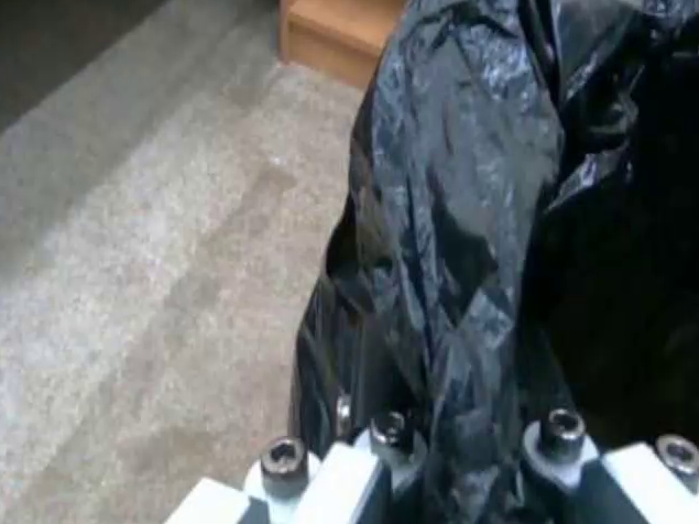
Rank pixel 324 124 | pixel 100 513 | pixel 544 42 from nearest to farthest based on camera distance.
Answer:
1. pixel 544 42
2. pixel 100 513
3. pixel 324 124

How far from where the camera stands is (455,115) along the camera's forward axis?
4.65 inches

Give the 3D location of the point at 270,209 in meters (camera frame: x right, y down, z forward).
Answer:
(-0.097, -0.048, 0.683)

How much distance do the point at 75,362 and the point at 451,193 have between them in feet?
1.699

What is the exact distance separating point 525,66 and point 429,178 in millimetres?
33

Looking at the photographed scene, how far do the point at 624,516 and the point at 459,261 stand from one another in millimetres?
45

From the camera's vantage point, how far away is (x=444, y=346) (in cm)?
10.0

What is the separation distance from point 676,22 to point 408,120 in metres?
0.085

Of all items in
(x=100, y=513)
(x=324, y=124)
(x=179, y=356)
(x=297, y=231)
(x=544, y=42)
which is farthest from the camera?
(x=324, y=124)

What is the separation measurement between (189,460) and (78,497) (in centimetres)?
9.0

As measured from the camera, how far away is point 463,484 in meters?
0.090

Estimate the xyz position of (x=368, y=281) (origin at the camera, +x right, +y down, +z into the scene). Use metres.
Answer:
(0.004, 0.003, 0.121)

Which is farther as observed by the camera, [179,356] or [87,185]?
[87,185]

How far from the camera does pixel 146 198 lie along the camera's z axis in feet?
2.205

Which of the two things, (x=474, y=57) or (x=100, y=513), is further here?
(x=100, y=513)

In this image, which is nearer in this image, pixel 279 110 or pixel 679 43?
pixel 679 43

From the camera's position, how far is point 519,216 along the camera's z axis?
0.106 meters

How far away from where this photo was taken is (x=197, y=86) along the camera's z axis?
814mm

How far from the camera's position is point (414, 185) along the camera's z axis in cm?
11.5

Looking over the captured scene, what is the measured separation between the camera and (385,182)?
0.388 ft

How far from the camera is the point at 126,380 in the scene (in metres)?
0.529

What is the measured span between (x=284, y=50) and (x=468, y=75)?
792mm

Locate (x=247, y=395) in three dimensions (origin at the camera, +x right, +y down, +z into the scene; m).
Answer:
(-0.099, 0.098, 0.532)
